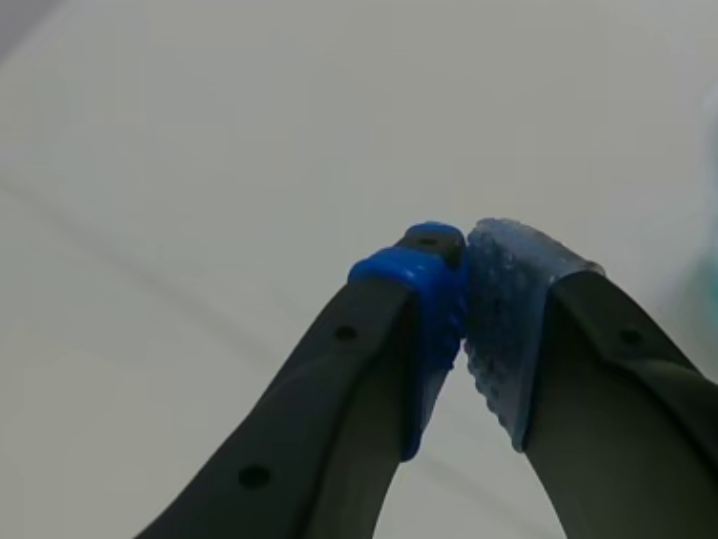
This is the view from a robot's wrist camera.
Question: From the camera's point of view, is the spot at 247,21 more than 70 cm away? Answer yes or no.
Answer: no

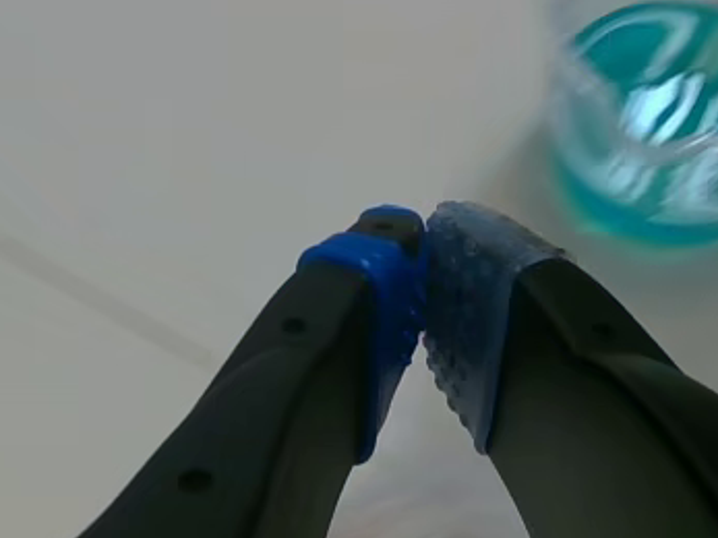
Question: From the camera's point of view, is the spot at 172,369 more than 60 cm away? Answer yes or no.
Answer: no

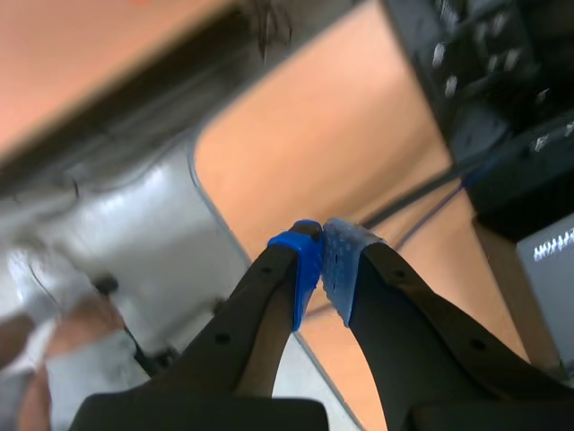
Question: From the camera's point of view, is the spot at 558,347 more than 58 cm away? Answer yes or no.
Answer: no

